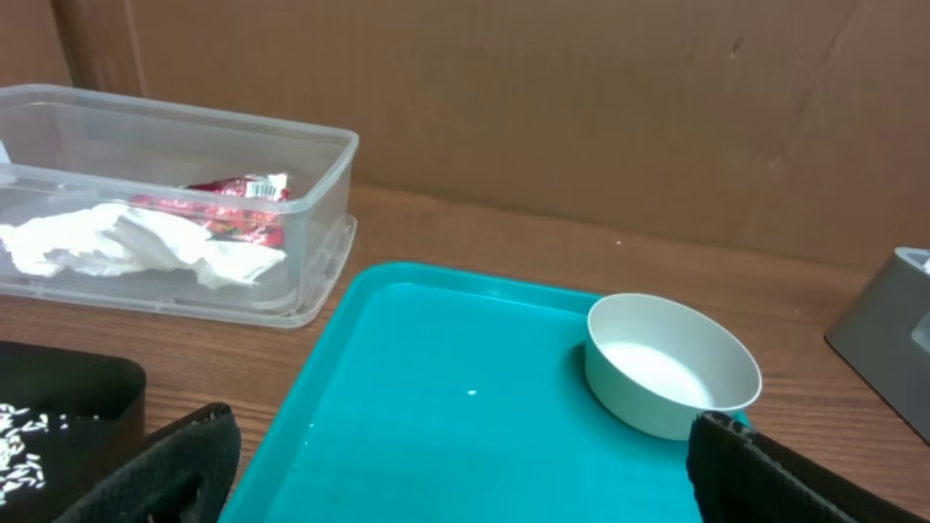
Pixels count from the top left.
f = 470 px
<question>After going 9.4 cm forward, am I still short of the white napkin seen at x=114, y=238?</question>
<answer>Yep</answer>
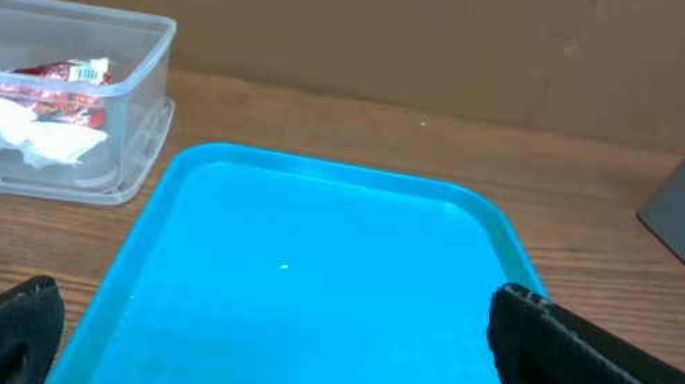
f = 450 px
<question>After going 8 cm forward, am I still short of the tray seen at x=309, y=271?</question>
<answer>Yep</answer>
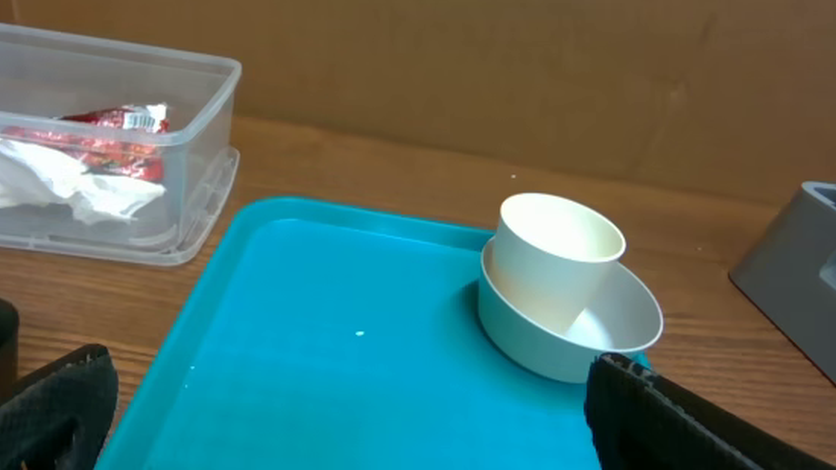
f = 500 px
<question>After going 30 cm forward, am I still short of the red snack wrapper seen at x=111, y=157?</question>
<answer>Nope</answer>
